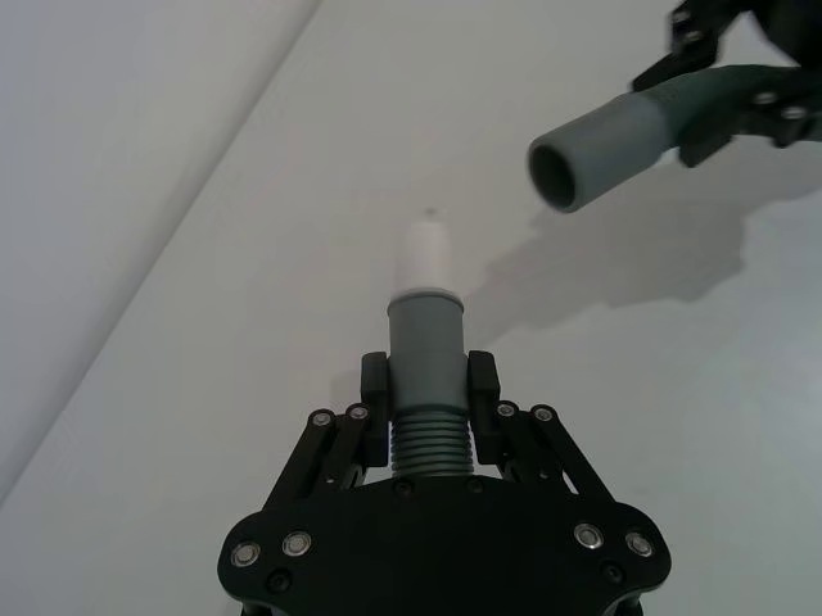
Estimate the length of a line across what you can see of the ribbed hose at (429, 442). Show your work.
Physical size ≈ 2.2 cm
Opposite edges: (392, 442), (469, 442)
Size in the image = 469 - 392 = 77 px
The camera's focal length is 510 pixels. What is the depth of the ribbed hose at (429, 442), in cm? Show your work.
Depth = focal length * physical size / size in the image = 510 * 2.2 / 77 = 14.6 cm
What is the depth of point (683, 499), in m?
0.197
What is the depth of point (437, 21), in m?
0.388
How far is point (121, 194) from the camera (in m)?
0.327
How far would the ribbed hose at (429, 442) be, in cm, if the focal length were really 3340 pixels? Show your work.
Depth = focal length * physical size / size in the image = 3340 * 2.2 / 77 = 95.4 cm
